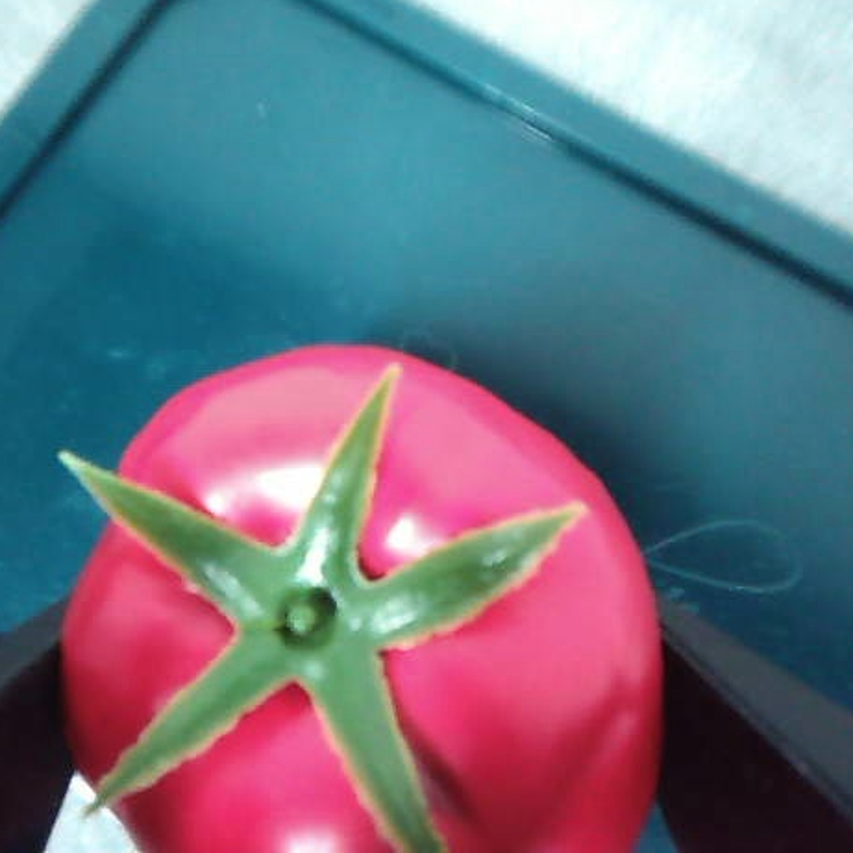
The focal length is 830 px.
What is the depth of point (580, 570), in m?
0.094
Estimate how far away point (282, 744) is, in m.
0.089
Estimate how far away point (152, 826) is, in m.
0.093
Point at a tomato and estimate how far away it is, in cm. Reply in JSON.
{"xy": [502, 715], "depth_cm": 8.7}
